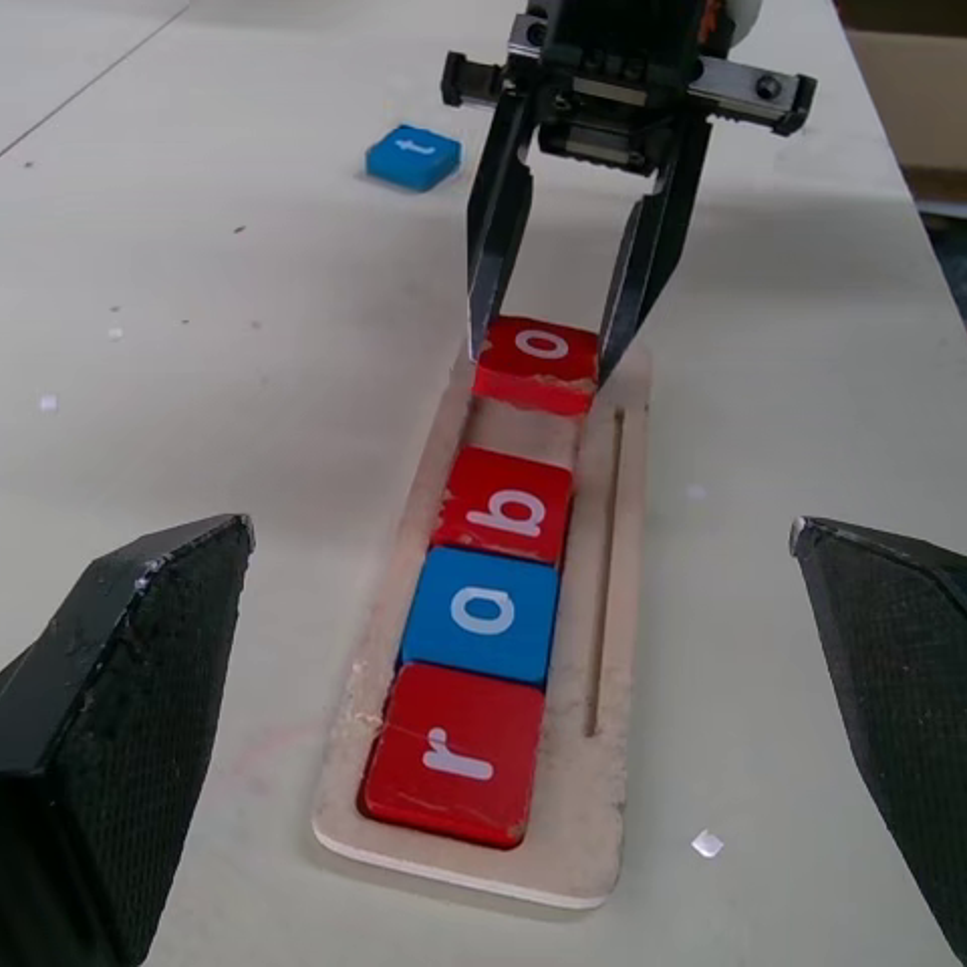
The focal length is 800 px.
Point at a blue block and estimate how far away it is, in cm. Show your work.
Location: (480, 615)
Endpoints: (413, 602), (552, 626)
Size in pixels = √((552 - 413)² + (626 - 602)²) = 141 px
True size ≈ 3.1 cm
Depth = focal length × true size / size in pixels = 800 × 3.1 / 141 = 17.6 cm
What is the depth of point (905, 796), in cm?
7.8
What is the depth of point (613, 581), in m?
0.19
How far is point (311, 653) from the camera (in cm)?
17.8
